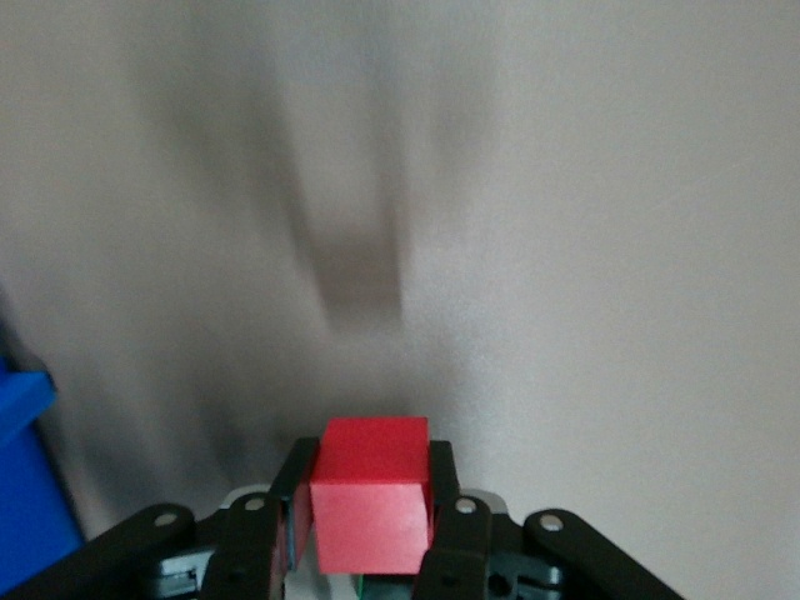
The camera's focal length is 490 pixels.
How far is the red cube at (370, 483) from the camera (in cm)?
14.5
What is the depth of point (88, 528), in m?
0.266
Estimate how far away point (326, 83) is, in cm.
18.8
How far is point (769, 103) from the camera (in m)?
0.190
